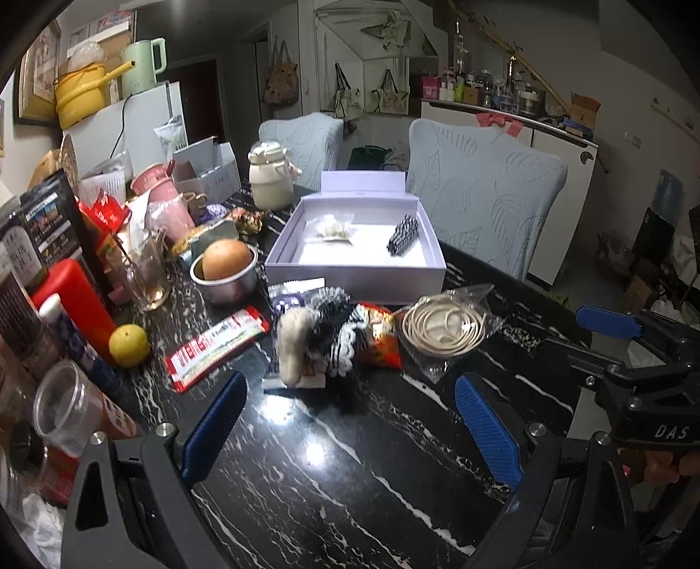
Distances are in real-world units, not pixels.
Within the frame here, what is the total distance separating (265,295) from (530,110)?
1.790 m

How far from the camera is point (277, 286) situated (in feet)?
0.988

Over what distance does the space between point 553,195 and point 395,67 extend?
8.026ft

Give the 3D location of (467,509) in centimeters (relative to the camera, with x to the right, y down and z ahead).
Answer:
(9.7, 18.2, 14.6)

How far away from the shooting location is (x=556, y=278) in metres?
1.485

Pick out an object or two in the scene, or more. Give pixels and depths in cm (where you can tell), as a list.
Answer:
- open lavender box (354, 245): 44.8 cm
- lemon (129, 345): 23.5 cm
- red bottle (77, 302)
- dark beaded scrunchie (403, 233): 43.4 cm
- black marble table (332, 473): 18.3 cm

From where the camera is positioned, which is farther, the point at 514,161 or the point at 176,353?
the point at 514,161

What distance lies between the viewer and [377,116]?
2117 millimetres

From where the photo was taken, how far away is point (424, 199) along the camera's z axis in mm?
695

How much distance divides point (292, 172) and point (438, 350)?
49.7cm

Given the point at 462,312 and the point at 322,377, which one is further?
the point at 462,312

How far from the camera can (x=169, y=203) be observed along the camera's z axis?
369 millimetres

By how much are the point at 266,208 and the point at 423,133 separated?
0.466 meters

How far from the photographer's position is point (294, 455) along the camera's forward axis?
19.5 centimetres

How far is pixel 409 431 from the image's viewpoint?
0.212 meters

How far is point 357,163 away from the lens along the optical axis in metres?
2.100

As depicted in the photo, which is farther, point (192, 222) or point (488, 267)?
point (192, 222)

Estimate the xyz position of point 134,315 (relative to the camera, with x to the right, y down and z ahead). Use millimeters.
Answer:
(-349, 46, 331)
